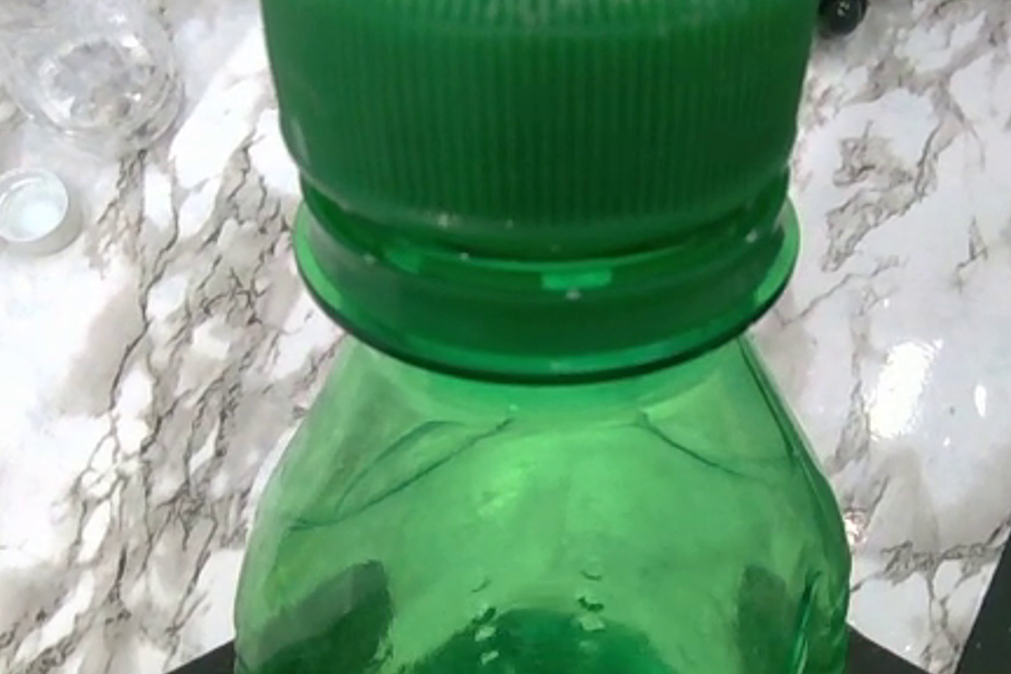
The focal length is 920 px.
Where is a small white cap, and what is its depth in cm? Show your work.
Pixel: (31, 211)
Edges: (4, 240), (62, 182)
Span in pixels = √((62 − 4)² + (240 − 182)²) = 82 px
Real span ≈ 3.2 cm
Depth = focal length × real span / span in pixels = 920 × 3.2 / 82 = 35.9 cm
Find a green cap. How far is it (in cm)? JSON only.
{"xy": [537, 90], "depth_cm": 5.6}
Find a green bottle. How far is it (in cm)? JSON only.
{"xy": [541, 597], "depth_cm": 7.8}
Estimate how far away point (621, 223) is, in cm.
6.2
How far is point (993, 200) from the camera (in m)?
0.406
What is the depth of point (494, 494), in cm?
7.7
